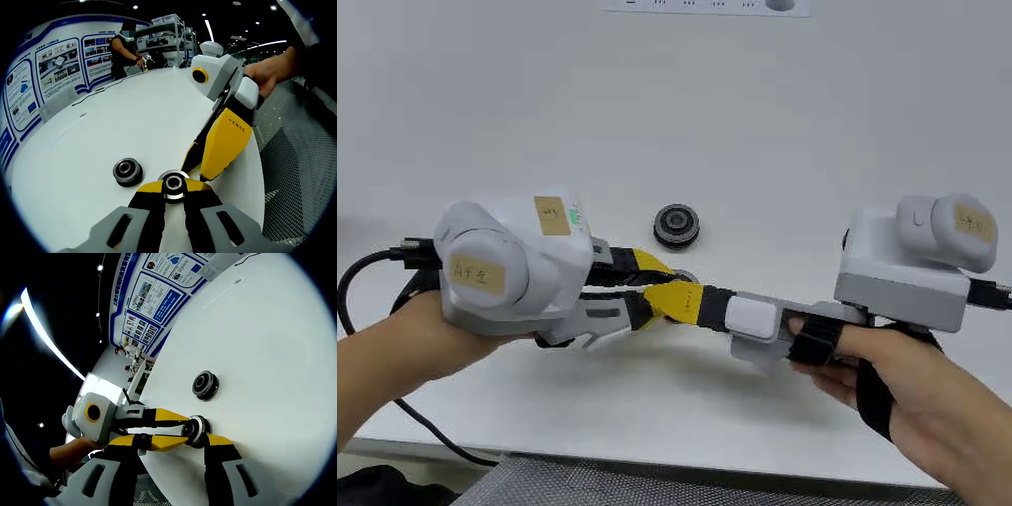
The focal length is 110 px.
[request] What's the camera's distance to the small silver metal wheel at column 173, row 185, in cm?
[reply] roughly 12.3 centimetres
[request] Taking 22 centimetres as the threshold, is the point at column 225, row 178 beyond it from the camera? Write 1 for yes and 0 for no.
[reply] 0
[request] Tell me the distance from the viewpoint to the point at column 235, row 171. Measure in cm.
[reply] roughly 14.1 centimetres
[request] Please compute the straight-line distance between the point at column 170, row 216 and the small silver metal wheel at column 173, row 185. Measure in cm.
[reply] roughly 4.1 centimetres
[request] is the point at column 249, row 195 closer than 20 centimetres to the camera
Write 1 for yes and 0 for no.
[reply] 1
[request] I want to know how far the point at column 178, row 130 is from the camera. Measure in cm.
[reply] roughly 23.5 centimetres
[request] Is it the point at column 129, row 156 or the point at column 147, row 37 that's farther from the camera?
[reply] the point at column 147, row 37
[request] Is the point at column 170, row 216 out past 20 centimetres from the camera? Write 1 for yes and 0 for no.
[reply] 0
